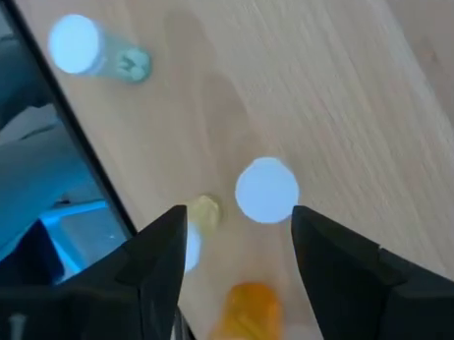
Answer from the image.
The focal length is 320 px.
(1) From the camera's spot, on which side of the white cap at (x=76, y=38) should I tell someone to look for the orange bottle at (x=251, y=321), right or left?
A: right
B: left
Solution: A: right
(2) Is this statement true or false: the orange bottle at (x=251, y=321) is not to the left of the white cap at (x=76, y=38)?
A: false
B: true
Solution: B: true
